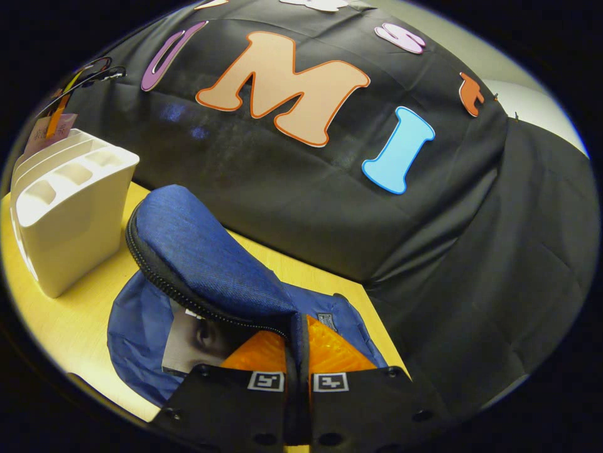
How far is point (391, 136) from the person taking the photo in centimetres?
47.9

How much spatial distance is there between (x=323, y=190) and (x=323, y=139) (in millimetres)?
155

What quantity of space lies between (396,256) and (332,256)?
0.244 metres

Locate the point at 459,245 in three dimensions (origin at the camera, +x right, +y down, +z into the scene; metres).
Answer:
(0.663, 0.082, 0.654)

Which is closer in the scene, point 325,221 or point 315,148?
point 315,148

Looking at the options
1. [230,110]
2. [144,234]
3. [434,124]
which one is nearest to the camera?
[144,234]

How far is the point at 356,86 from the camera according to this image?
1.253 ft

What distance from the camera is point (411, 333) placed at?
2.212ft

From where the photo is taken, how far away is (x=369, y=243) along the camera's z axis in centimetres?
62.5

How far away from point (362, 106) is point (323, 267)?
56.8cm

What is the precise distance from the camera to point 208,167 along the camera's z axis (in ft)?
1.558

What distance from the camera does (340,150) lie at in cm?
48.6

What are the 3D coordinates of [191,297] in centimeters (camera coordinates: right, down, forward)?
(-6.0, 4.3, 9.1)

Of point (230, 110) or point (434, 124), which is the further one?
point (434, 124)

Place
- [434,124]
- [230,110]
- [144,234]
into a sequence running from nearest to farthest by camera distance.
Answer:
[144,234] → [230,110] → [434,124]

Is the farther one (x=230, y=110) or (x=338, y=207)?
(x=338, y=207)

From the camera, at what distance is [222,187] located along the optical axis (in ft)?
1.650

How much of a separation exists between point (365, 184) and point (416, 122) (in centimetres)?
29.0

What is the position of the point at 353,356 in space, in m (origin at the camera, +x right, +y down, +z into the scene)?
(0.026, 0.074, 0.080)

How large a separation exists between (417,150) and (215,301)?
2.141 feet

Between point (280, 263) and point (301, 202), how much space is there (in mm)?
200

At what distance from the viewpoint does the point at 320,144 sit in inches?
18.55

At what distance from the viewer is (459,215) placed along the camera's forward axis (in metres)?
0.622
